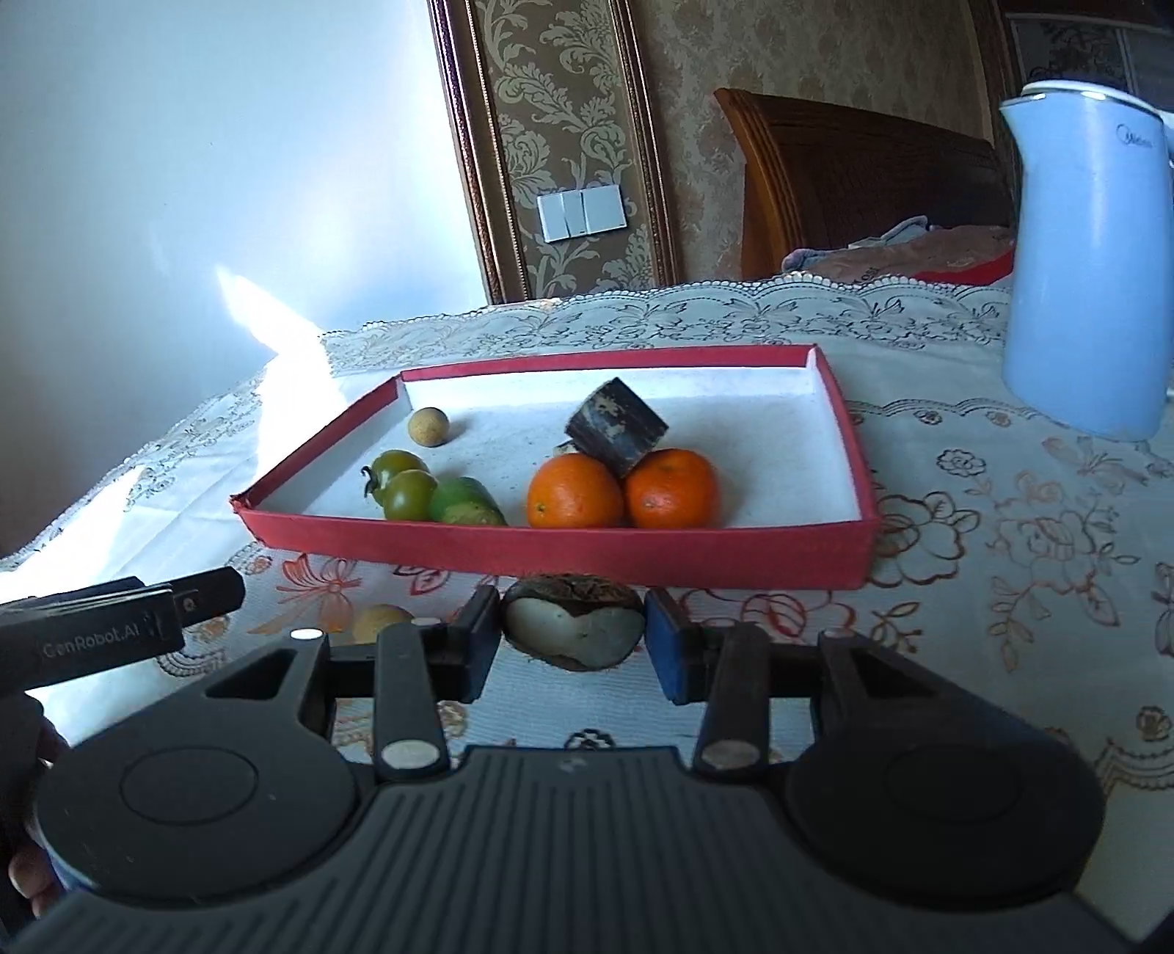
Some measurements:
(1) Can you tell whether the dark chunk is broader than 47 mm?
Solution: no
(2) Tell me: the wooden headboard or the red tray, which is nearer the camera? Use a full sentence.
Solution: Looking at the wooden headboard and the red tray, what sits nearer the lens is the red tray.
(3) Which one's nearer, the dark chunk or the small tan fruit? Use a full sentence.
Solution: Of the two, the dark chunk and the small tan fruit, the one nearest the camera is the dark chunk.
